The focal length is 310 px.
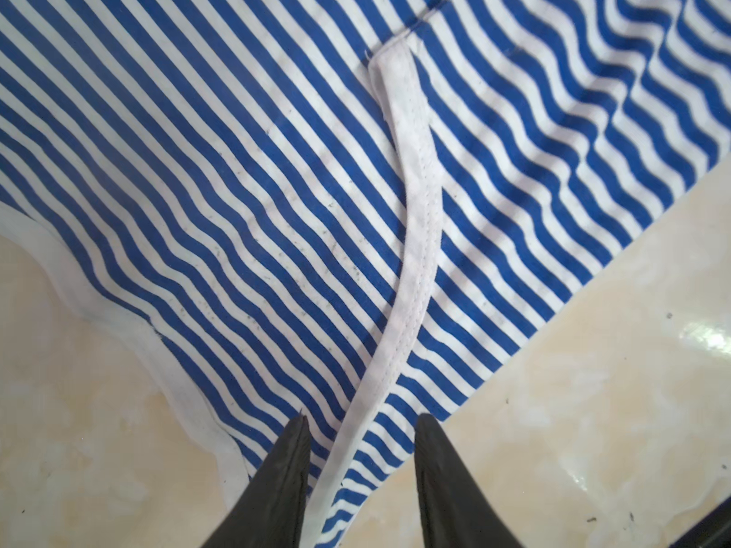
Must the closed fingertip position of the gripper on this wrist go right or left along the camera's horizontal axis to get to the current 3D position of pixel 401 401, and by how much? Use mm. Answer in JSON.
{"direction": "right", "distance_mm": 19}

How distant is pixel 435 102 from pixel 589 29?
0.192 ft

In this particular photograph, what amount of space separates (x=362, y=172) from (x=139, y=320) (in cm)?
11.2

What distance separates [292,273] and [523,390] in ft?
0.364

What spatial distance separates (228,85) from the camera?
112mm

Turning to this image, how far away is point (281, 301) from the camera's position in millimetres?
129

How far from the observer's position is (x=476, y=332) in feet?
0.432

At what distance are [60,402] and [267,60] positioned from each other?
167 millimetres

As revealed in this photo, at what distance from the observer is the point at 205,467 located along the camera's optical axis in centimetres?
14.5

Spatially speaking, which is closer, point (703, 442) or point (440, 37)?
point (440, 37)

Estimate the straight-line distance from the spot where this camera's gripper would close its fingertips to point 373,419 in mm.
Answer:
46

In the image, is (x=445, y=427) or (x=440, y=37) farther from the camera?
(x=445, y=427)

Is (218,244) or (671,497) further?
(671,497)

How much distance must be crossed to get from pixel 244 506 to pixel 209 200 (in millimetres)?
99

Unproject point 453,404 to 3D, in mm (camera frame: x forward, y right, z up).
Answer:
(139, 39, -54)

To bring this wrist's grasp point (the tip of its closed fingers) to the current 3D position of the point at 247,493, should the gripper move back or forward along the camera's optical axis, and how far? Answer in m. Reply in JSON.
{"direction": "back", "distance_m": 0.030}

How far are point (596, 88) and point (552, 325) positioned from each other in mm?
87

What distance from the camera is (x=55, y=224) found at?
0.401 feet

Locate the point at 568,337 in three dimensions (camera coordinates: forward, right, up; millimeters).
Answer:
(133, 86, -25)

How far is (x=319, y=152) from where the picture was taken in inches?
4.61

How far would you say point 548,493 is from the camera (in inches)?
5.83

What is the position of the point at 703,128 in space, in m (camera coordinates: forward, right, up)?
(0.116, 0.127, 0.051)

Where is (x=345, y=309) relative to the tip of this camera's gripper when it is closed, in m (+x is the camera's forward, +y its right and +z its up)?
(0.034, -0.005, 0.034)

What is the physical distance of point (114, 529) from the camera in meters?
0.151

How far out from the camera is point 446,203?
4.75 inches
